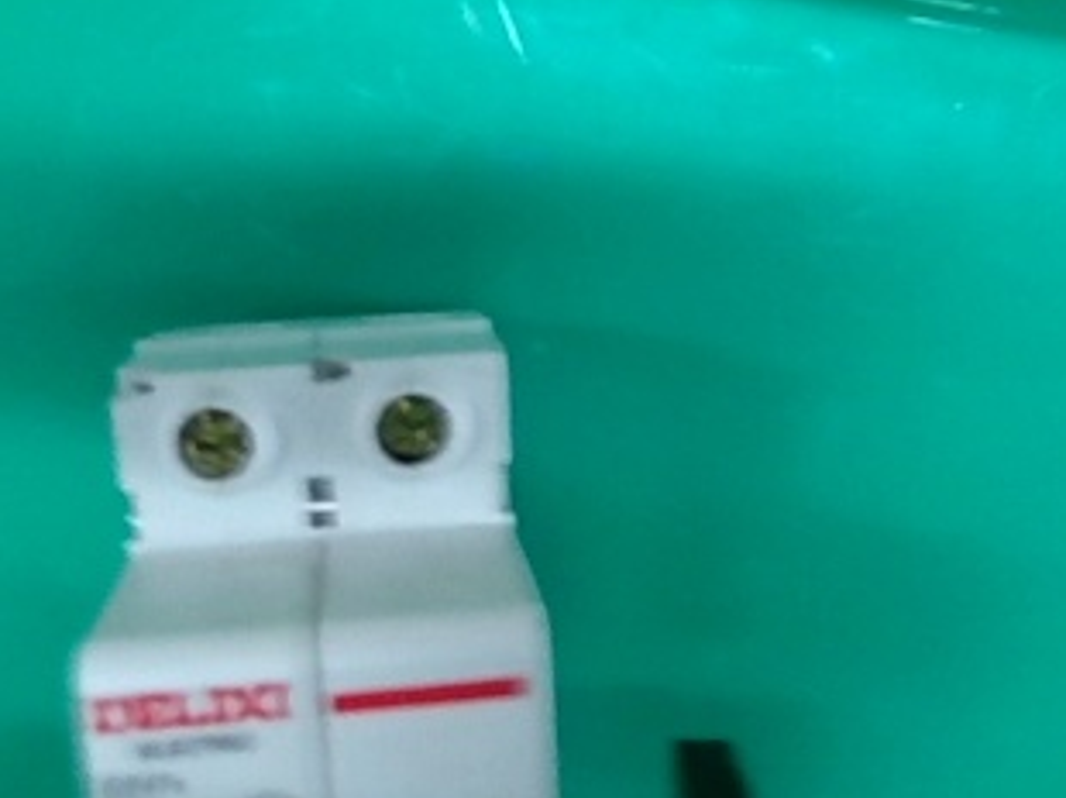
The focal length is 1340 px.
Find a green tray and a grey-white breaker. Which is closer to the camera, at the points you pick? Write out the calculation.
Green tray: at (957, 177), depth ~ 15.9 cm
Grey-white breaker: at (311, 627), depth ~ 11.6 cm
Depths: 11.6 < 15.9
Answer: grey-white breaker
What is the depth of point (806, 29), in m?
0.157
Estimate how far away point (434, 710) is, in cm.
11.5
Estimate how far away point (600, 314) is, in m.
0.163
